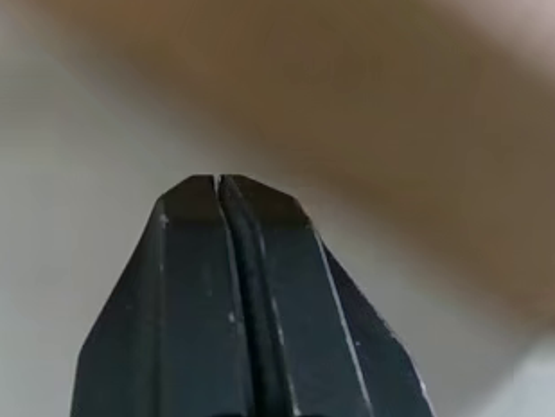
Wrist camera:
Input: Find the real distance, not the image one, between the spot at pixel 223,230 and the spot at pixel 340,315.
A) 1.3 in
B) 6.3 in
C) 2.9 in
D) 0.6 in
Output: D
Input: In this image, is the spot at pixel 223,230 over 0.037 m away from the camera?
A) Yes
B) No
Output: A
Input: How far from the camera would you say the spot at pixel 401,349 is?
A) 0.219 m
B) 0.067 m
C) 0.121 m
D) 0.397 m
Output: B
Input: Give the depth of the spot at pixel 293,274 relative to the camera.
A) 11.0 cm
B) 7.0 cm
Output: B
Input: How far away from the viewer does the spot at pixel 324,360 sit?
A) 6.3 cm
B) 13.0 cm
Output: A
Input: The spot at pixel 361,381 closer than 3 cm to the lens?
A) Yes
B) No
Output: B
